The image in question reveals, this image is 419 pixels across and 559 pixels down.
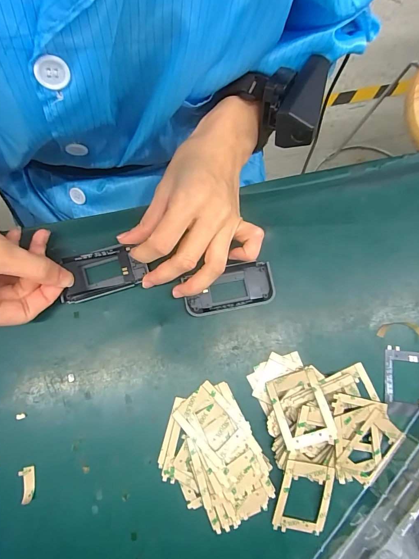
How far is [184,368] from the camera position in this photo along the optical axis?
0.268 metres

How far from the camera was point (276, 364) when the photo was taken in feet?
0.888

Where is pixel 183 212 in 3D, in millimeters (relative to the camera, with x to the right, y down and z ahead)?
(-19, -46, 227)

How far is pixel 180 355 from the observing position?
271mm

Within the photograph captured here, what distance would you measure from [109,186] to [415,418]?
37.2 centimetres

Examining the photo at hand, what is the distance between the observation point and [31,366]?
0.266m

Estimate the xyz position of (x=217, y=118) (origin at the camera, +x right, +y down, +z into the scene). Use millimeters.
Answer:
(6, -129, 267)

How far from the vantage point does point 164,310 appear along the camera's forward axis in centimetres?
27.8

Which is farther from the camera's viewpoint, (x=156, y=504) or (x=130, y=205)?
(x=130, y=205)

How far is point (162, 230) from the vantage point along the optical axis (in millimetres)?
230

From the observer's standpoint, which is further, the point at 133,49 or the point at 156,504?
the point at 156,504

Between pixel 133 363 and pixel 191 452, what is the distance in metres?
0.084

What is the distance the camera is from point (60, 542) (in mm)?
241

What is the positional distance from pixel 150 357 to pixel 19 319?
106 mm

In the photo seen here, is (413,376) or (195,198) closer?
(195,198)

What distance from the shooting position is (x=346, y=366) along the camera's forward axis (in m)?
0.275

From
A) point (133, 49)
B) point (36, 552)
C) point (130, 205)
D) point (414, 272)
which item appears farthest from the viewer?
point (130, 205)

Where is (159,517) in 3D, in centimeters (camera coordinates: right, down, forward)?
(-3.9, 18.5, 24.6)

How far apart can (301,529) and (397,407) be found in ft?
0.403

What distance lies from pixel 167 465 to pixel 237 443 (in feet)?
0.190

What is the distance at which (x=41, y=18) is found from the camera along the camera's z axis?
0.552 feet

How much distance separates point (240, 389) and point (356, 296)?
12.9 cm

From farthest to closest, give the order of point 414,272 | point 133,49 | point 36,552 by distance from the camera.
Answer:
point 414,272 → point 36,552 → point 133,49
